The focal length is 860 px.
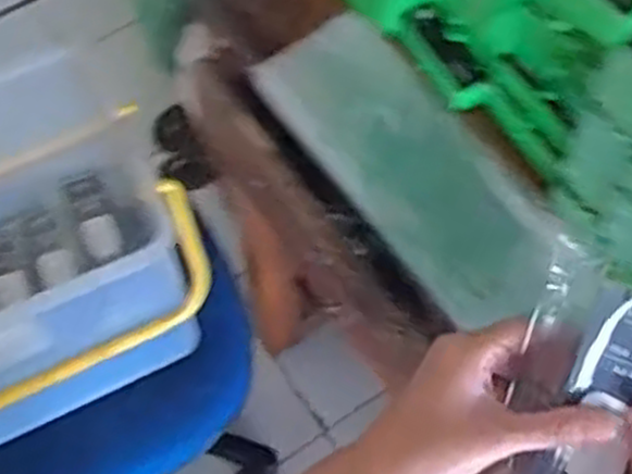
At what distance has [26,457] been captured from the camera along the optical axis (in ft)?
2.723

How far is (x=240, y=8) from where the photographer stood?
68.7 centimetres

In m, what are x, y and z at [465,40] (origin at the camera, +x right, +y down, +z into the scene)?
(0.110, -0.145, 0.632)

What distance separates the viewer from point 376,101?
0.664m

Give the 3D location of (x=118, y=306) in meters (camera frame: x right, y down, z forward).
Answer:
(-0.166, 0.057, 0.724)

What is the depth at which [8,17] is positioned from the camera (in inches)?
62.92

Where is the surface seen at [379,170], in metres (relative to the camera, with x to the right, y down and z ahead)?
(0.048, -0.051, 0.654)

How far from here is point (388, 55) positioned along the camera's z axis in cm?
66.7

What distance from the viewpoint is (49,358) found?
733mm

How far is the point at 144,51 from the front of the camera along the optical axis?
64.06 inches

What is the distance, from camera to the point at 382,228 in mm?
636

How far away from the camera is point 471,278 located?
2.020ft

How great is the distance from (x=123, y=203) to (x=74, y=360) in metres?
0.194

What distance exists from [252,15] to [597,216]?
0.305 m

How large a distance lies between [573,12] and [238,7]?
11.15 inches
